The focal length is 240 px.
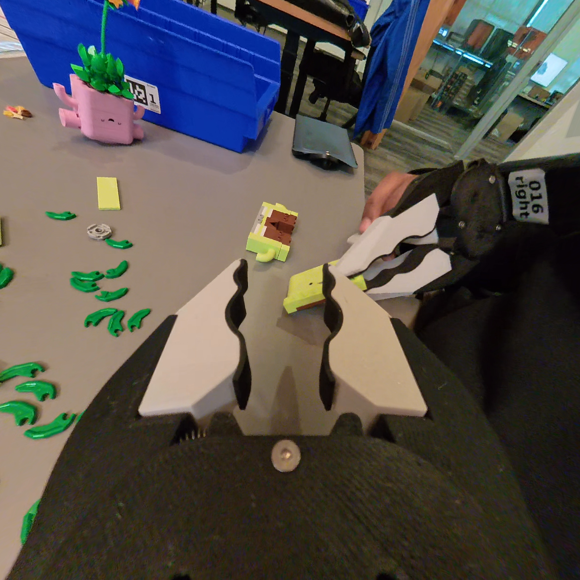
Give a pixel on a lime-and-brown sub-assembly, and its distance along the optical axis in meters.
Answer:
[273,229], 0.244 meters

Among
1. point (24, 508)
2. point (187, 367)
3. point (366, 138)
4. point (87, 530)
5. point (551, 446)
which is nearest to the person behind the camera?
point (87, 530)

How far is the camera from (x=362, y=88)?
1714mm

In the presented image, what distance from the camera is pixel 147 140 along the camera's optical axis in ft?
1.012

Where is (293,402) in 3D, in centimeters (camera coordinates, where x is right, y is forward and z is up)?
(0.2, 16.7, -7.7)

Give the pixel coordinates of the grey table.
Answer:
[188,188]

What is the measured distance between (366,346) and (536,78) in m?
5.920

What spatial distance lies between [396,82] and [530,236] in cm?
188.8

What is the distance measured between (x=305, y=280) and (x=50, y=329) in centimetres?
17.3

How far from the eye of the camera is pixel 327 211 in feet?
1.068

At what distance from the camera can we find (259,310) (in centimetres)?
20.4

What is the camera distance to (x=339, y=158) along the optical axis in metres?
0.385

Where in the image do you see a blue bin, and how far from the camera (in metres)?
[188, 62], 0.274 metres

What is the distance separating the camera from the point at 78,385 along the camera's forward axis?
140mm

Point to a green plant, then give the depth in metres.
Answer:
(100, 106), 0.247 metres

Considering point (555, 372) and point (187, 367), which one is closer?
point (187, 367)

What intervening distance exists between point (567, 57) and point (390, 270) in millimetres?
5471

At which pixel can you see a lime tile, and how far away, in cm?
(108, 193), 23.2 cm

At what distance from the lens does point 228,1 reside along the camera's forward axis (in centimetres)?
416.8

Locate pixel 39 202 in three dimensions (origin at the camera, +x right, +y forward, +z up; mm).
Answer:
(-213, 207, 74)

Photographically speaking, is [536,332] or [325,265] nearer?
[325,265]

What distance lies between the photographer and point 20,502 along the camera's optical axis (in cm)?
10.9
